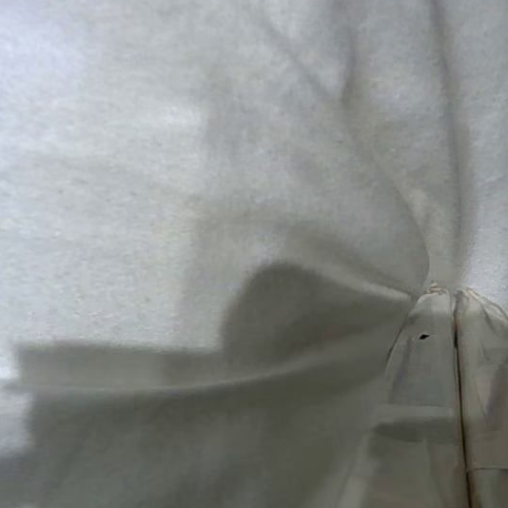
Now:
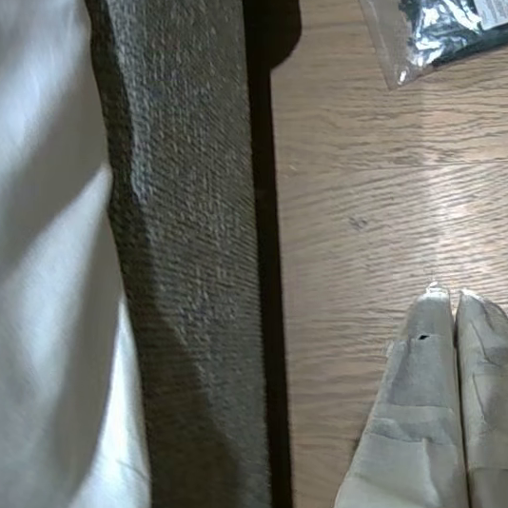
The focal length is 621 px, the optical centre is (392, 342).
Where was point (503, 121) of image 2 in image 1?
out of view
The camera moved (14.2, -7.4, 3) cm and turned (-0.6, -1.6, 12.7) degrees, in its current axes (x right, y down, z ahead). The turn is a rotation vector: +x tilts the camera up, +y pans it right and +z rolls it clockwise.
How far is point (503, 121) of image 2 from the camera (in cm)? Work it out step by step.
Same point in image 1: out of view, so can't triangulate
Depth by eye ≈ 56.7 cm
